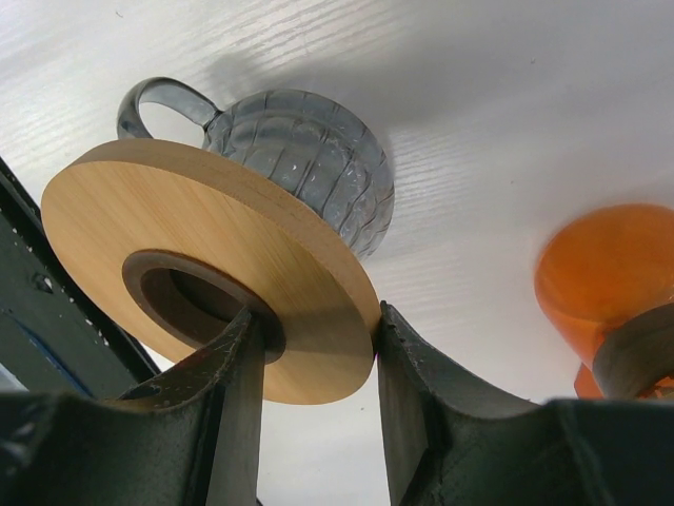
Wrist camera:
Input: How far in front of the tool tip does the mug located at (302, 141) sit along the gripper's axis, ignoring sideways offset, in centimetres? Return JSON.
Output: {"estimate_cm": 7.4}
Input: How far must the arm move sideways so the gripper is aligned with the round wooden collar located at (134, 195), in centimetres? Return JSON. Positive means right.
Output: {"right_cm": -4.9}
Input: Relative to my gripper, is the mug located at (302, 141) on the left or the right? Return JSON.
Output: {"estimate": "left"}
